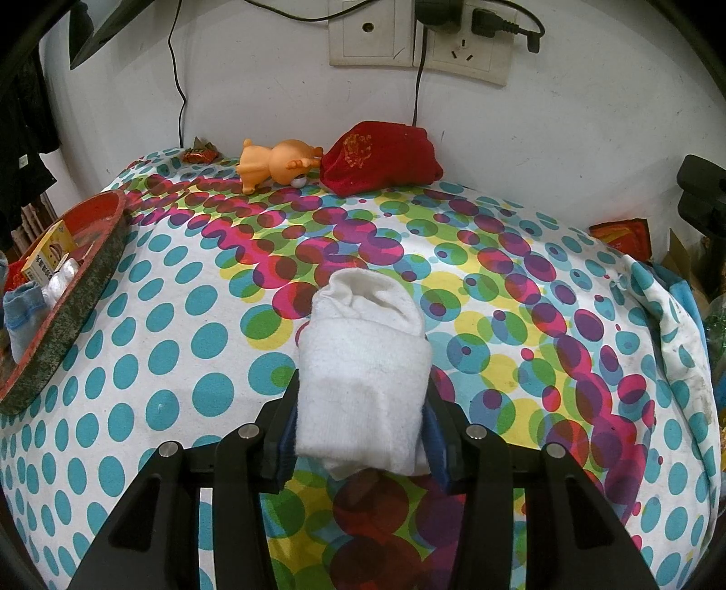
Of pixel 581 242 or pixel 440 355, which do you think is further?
pixel 581 242

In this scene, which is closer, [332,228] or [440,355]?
[440,355]

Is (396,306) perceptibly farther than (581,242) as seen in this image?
No

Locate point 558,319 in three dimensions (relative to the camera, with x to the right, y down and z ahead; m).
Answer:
(0.128, 0.008, 0.151)

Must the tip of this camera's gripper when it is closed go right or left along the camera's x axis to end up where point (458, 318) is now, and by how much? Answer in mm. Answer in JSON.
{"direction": "right", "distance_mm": 54}

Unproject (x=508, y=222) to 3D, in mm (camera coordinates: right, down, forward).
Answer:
(130, -77, 217)

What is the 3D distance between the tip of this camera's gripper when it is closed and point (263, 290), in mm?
87

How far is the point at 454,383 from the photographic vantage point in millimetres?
128

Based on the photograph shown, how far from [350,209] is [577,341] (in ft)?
0.65

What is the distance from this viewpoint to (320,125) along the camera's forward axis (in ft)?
0.85

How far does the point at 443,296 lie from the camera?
0.535ft

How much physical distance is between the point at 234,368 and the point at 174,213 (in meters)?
0.20

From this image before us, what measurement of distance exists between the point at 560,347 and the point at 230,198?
0.31 metres

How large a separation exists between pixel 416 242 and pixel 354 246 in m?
0.04

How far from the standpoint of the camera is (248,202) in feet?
0.78

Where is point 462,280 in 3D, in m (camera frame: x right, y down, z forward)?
(0.064, -0.018, 0.171)

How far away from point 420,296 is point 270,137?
28.5 centimetres

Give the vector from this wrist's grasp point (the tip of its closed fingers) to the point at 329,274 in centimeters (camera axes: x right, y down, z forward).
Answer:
(-2.2, -5.7, 4.5)

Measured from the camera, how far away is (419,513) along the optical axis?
0.09 meters

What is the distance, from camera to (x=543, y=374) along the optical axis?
5.04 inches

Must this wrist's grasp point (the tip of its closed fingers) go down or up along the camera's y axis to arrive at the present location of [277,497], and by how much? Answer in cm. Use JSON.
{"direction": "down", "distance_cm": 4.3}

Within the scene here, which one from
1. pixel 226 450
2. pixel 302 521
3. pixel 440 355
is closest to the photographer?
pixel 226 450

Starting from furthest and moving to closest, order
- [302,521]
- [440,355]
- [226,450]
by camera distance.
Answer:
[440,355]
[302,521]
[226,450]

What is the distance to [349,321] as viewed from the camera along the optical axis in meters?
0.09

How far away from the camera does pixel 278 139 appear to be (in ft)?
0.95

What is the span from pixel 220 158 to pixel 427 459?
427 millimetres

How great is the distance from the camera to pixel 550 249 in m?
0.20
